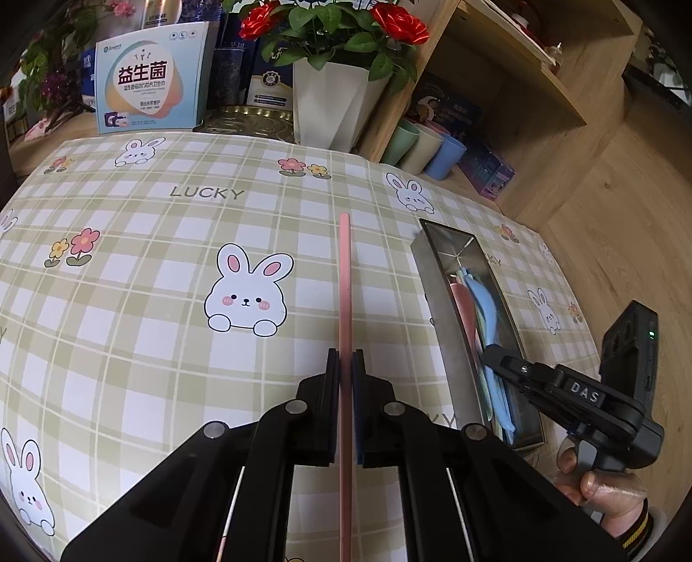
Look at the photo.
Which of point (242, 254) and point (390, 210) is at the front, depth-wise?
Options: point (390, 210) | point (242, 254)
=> point (242, 254)
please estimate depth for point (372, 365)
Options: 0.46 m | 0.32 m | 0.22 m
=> 0.22 m
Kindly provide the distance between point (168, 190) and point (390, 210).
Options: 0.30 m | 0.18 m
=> 0.30 m
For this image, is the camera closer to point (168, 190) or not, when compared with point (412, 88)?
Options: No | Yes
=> Yes
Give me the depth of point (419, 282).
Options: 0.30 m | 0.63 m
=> 0.30 m
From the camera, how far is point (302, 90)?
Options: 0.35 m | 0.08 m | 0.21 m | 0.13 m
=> 0.35 m
